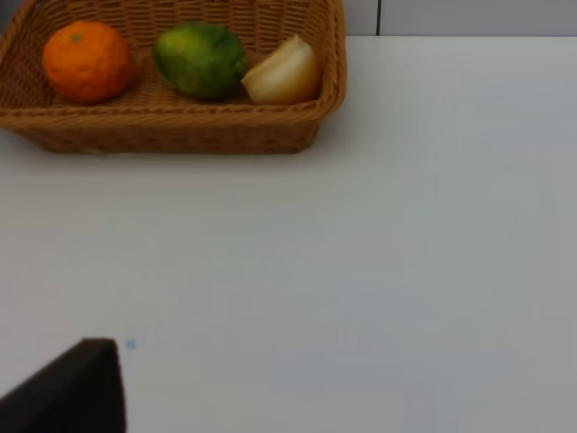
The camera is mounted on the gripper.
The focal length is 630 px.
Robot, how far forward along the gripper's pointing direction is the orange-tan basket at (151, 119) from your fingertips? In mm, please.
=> 371 mm along the approach axis.
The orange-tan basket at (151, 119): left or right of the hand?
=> Left, as far as I can tell.
